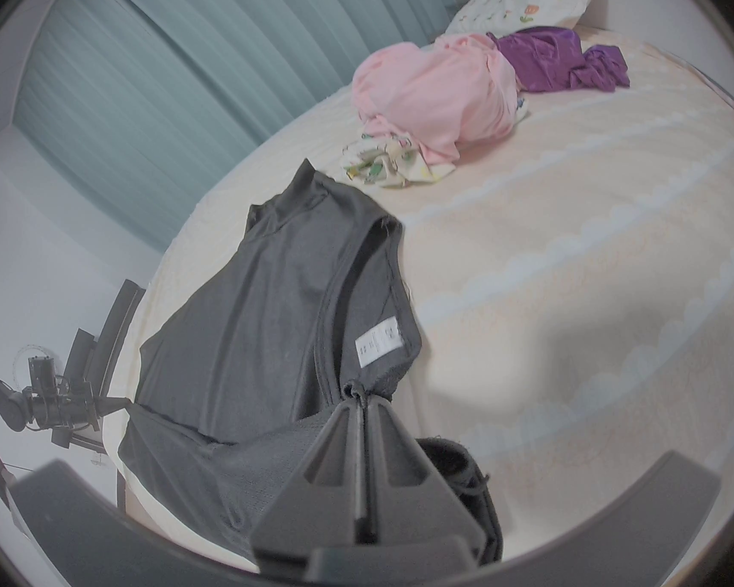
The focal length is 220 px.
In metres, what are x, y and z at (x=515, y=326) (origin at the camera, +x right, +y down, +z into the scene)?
(0.078, 0.018, 0.104)

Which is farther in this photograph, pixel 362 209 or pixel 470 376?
pixel 362 209

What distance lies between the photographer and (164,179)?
4.249 feet

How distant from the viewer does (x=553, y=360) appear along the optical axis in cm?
8.7

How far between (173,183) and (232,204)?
5.384ft

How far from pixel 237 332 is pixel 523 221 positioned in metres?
0.272

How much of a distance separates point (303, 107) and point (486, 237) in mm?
1549

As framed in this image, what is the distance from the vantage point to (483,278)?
124mm

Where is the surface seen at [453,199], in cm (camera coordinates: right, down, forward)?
(7.0, -7.5, 16.4)

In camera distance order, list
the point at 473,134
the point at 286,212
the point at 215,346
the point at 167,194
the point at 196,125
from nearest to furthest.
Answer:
the point at 473,134 → the point at 215,346 → the point at 286,212 → the point at 196,125 → the point at 167,194

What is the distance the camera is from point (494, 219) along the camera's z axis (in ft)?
0.453

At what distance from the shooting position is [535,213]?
0.124 metres

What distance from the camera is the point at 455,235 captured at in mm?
148

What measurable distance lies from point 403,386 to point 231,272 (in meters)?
0.270

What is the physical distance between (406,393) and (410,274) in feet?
0.251

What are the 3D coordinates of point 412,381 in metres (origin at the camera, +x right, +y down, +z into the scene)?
(0.025, 0.049, 0.118)

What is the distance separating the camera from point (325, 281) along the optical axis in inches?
6.94

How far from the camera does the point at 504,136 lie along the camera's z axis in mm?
170

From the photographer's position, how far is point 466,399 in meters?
0.100

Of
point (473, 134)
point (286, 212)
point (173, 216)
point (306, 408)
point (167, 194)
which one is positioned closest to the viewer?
point (306, 408)

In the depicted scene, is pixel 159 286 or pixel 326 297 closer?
pixel 326 297

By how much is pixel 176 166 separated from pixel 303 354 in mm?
2099

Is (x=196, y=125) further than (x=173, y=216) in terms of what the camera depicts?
No
